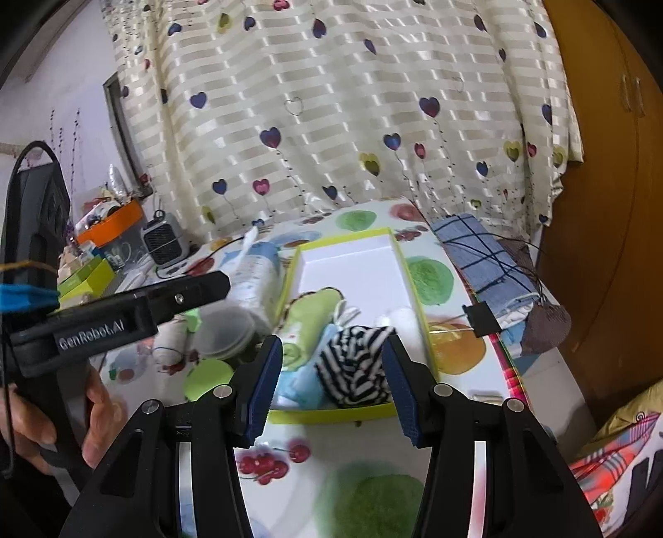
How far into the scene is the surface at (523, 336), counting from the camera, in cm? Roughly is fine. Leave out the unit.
50
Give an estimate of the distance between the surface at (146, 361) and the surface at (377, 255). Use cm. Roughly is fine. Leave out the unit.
40
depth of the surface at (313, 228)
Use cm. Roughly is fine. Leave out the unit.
54
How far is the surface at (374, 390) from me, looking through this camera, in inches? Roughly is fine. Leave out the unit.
7
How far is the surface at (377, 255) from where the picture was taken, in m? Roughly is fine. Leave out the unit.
0.39
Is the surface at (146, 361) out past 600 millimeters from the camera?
nope
